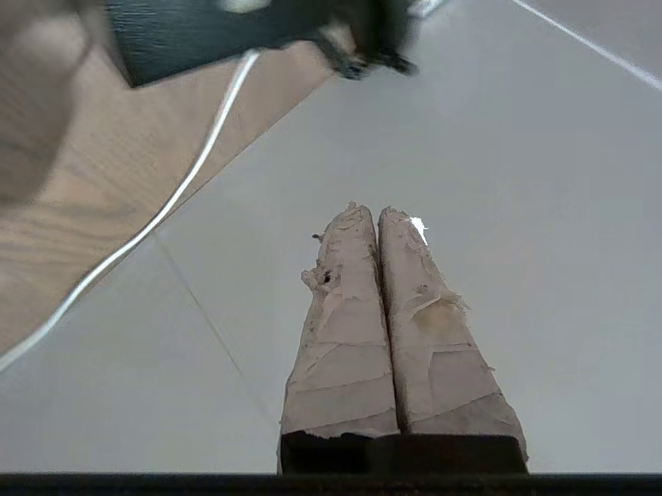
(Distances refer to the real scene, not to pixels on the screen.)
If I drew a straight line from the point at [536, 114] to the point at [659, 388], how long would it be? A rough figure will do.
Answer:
Roughly 0.29 meters
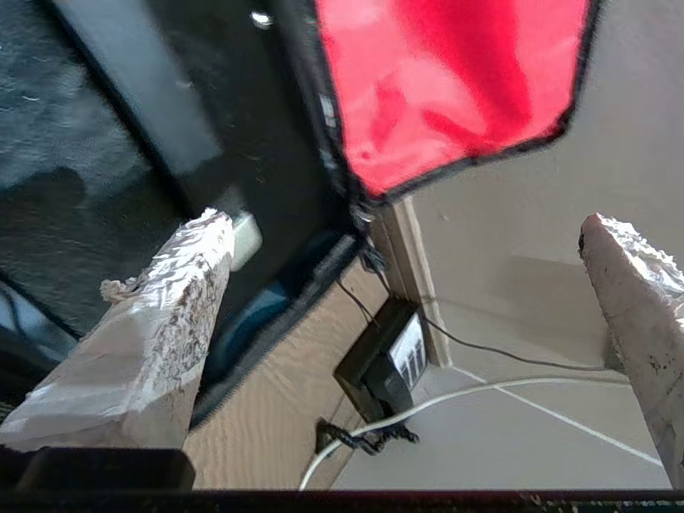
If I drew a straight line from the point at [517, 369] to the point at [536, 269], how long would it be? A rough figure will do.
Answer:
Roughly 0.28 meters
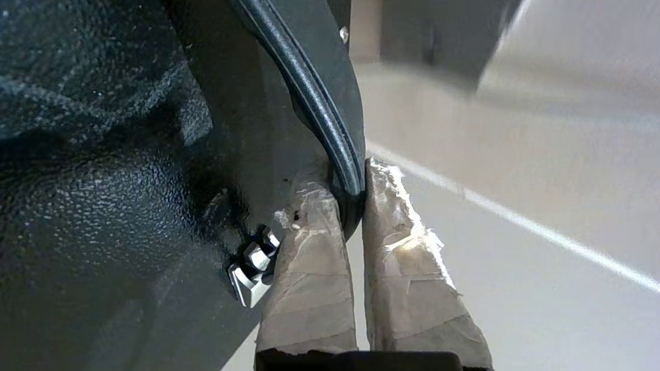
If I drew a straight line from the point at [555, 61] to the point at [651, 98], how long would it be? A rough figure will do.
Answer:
Roughly 0.06 meters
